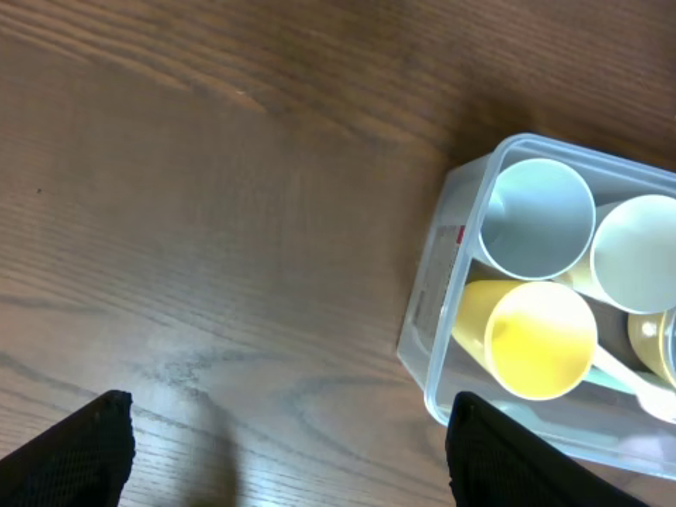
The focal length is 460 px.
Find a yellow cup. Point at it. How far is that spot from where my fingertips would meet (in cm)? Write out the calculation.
Where the fingertips would meet: at (279, 415), depth ≈ 9.5 cm
Yellow cup: at (526, 323), depth ≈ 32.0 cm
Ahead = object depth - fingertip depth = 32.0 - 9.5 = 22.5 cm
Right of the fingertips ≈ 17.1 cm
Down from the fingertips ≈ 1.5 cm
Total distance = sqrt(ahead^2 + right^2 + down^2) = sqrt(22.5^2 + 17.1^2 + 1.5^2) = 28.3 cm
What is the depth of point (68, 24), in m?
0.34
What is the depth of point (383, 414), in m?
0.38
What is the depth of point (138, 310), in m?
0.36
